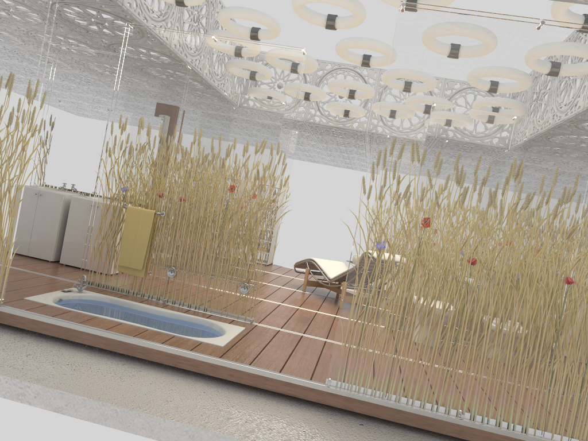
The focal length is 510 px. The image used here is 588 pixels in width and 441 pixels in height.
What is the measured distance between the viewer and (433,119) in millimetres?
3312

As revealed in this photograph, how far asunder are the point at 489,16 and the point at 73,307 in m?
3.88

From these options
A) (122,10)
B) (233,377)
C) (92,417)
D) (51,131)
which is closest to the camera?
(92,417)

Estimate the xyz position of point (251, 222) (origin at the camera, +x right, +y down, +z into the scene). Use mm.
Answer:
(-395, 19, 4769)

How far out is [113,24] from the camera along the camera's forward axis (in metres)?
5.81

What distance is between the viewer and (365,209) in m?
3.37

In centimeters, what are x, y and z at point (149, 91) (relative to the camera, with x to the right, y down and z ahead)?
(-140, -125, 493)

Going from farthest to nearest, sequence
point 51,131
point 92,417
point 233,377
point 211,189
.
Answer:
point 51,131 → point 211,189 → point 233,377 → point 92,417

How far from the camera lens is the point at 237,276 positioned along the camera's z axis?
15.7 ft

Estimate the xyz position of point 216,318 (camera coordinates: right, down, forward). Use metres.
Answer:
(-0.71, 0.91, 4.70)

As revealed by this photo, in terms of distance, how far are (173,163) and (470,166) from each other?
281 cm

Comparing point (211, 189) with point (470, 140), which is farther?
point (211, 189)

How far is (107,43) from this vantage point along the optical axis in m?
6.68

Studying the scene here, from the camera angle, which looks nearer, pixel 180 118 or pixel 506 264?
pixel 506 264

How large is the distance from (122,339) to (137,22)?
3572 mm

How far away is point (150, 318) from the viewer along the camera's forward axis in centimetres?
444

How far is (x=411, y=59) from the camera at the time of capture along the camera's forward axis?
334 centimetres

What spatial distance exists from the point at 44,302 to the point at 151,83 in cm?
225

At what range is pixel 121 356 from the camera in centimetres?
372

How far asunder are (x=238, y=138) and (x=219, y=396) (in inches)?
95.3

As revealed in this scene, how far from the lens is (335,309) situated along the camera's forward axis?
634 cm

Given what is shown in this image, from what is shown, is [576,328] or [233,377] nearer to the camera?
[576,328]

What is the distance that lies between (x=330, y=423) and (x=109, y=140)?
3.40 meters
